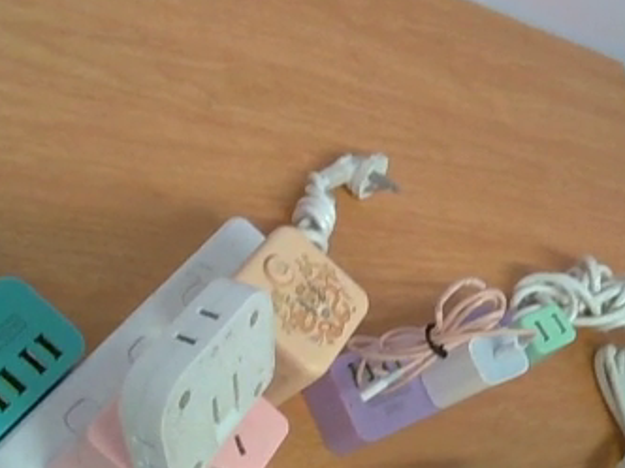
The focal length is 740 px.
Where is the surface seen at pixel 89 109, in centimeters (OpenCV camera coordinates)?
(-12.4, -6.8, 42.1)

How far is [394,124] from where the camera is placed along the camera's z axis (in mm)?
564

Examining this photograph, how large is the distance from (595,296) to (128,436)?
0.41 meters

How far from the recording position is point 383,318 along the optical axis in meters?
0.46

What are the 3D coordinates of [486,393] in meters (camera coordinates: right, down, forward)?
(0.115, 0.106, 0.476)

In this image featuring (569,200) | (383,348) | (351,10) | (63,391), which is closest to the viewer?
(63,391)

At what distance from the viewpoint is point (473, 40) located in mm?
690

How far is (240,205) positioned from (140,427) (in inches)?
9.53

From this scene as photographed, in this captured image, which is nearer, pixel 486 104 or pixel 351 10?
pixel 351 10

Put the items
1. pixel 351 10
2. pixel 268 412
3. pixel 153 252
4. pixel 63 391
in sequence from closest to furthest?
pixel 268 412 < pixel 63 391 < pixel 153 252 < pixel 351 10

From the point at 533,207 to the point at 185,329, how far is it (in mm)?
448

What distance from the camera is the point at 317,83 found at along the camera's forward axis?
53.8 cm

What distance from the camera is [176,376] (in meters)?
0.21

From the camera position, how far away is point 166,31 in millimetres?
484

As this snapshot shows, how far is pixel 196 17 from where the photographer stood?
0.51 m

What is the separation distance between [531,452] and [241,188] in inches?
10.02

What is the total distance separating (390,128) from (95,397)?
1.075 feet

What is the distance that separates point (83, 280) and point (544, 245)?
1.237ft

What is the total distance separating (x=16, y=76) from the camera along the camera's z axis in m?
0.41

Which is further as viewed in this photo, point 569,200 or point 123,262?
point 569,200

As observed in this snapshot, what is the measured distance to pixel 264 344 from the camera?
0.26 meters

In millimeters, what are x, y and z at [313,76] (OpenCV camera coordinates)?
(1, -112, 541)

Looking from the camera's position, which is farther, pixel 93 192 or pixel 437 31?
pixel 437 31
